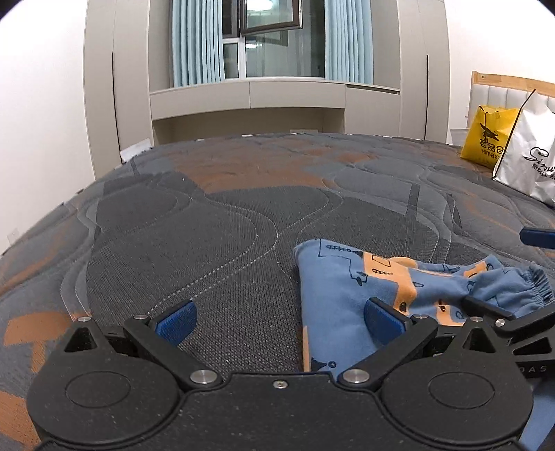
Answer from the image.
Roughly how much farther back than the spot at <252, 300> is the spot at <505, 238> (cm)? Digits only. 8.5
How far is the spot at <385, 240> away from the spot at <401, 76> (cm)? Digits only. 199.4
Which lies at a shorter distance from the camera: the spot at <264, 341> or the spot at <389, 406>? spot at <389, 406>
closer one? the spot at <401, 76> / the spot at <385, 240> spot at <385, 240>
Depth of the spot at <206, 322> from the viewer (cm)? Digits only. 18.9
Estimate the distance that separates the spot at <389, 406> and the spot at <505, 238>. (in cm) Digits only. 41.4
